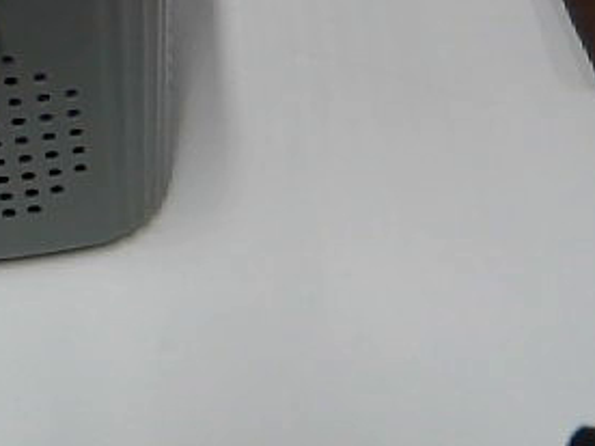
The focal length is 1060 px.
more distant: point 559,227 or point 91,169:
Point 559,227.
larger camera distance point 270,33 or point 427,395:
Point 270,33.
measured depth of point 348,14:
540 millimeters.
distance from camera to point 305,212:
457 millimeters.
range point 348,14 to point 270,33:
41 millimeters.
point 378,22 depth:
537 millimeters.
